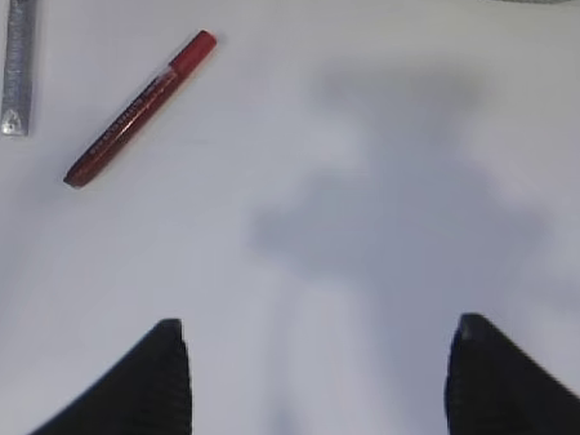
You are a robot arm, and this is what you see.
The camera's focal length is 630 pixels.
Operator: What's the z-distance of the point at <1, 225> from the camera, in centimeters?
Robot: About 40.7 cm
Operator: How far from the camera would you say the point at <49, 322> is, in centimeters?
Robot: About 39.1 cm
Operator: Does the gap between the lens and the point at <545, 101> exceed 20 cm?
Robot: Yes
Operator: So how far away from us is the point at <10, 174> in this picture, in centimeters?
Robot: About 41.4 cm
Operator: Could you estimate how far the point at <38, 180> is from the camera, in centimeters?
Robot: About 41.1 cm
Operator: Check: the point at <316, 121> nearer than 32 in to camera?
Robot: Yes
